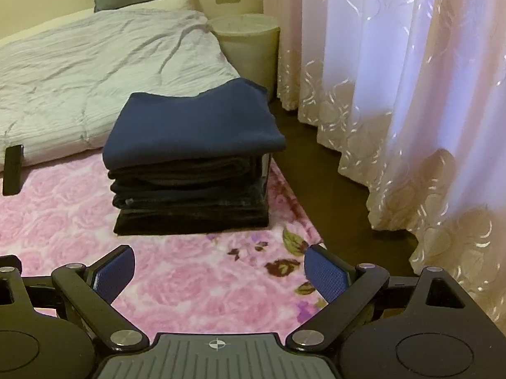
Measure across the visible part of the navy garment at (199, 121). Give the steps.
Actual size ≈ 33.6 cm
Edges: (112, 131), (271, 114)
Size in the image = √((271 - 112)² + (131 - 114)²) = 160 px
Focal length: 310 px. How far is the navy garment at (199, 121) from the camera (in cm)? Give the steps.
Distance = focal length · actual size / size in the image = 310 · 33.6 / 160 = 65.1 cm
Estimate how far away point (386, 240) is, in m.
1.154
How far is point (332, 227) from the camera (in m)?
1.251
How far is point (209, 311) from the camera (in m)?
0.538
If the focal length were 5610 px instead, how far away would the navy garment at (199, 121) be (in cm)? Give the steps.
Distance = focal length · actual size / size in the image = 5610 · 33.6 / 160 = 1178.1 cm
